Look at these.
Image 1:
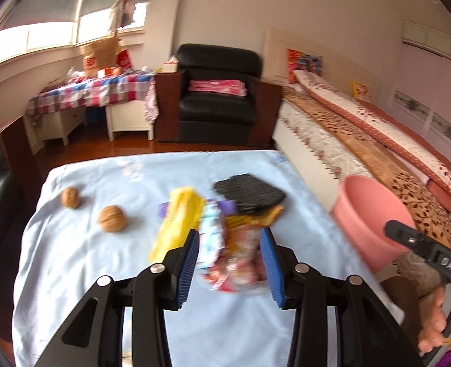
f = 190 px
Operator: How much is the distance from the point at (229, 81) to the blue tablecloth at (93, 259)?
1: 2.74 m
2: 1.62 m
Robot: 2
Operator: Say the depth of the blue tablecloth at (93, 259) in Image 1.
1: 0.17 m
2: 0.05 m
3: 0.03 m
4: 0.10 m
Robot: 1
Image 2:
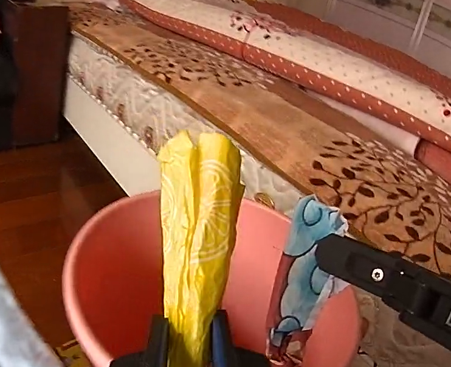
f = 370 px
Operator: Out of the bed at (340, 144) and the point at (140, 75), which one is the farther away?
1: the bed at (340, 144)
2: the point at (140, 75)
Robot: 2
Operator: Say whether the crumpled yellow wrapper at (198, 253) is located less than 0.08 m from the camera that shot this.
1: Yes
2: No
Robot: 2
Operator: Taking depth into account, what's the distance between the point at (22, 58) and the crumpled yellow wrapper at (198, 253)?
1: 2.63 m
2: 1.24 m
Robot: 2
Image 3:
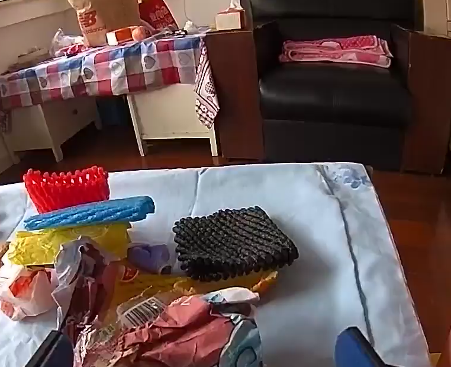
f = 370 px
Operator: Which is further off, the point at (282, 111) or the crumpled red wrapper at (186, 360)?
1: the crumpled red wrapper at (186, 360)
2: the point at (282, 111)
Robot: 2
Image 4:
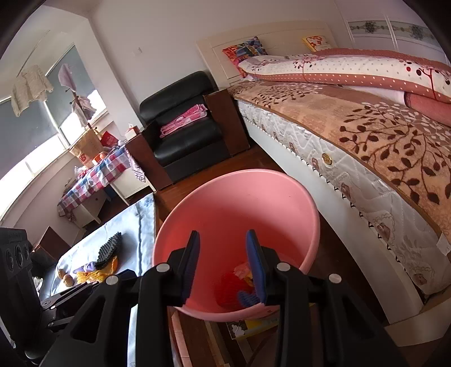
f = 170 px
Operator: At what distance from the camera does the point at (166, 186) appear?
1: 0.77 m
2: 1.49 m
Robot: 2
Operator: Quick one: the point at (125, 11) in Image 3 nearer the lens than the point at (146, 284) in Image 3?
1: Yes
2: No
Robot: 2
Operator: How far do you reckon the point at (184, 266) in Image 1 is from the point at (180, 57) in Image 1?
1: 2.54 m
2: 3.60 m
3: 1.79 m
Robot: 3
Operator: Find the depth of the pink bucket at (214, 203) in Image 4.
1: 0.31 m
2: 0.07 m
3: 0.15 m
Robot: 1
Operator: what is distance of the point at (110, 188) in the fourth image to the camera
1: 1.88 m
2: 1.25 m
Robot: 1
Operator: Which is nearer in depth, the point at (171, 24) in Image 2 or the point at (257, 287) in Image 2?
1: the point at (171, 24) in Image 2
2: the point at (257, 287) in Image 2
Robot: 2
